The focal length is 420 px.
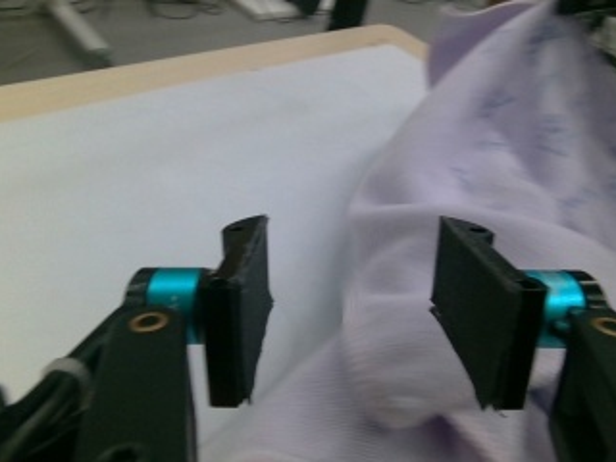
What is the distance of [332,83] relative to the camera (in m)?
0.379

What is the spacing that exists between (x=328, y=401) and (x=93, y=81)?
0.993 ft

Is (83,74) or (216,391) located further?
(83,74)

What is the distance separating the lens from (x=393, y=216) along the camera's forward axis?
0.693ft

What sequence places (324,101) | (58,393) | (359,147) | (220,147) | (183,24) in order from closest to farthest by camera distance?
1. (58,393)
2. (220,147)
3. (359,147)
4. (324,101)
5. (183,24)

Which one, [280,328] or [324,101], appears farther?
[324,101]

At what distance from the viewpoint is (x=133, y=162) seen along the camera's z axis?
0.256 meters

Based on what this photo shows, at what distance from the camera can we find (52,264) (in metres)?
0.198

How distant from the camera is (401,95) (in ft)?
1.288

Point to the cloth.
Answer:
(518, 164)

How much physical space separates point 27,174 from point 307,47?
12.86 inches

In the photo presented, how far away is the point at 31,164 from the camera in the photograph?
238 mm

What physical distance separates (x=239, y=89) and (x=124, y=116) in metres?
0.095

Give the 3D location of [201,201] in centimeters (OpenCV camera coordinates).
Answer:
(-6.3, -1.8, 24.6)

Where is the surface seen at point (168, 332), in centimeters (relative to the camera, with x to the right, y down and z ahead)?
(-2.2, 1.6, 6.6)

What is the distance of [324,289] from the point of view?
222mm

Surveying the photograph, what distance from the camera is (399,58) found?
0.453 m
